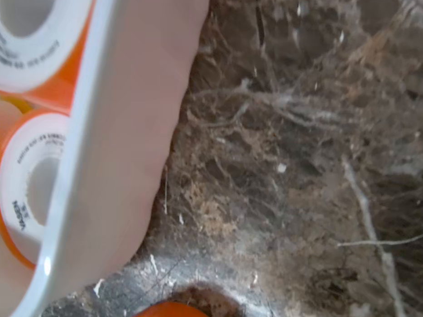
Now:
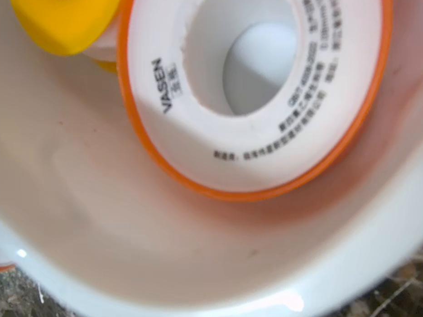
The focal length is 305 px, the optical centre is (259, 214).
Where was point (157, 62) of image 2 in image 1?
[14, 203]
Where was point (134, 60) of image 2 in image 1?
[4, 204]
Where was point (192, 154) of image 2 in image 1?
[38, 251]
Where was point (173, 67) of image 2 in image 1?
[23, 205]
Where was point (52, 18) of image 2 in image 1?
out of view
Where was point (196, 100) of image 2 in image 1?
[36, 221]
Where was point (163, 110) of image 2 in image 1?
[21, 229]
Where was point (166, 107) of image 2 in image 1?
[22, 227]
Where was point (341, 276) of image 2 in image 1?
[30, 306]
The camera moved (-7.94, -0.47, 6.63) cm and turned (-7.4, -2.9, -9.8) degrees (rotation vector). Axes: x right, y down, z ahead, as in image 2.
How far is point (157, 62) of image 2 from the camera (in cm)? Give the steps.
Match in image 1: (14, 203)
Lens distortion: small, but non-square pixels can throw off triangulation
Depth ≈ 8.5 cm
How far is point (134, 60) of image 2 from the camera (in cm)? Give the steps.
Match in image 1: (4, 204)
Lens distortion: small, but non-square pixels can throw off triangulation
Depth ≈ 8.7 cm
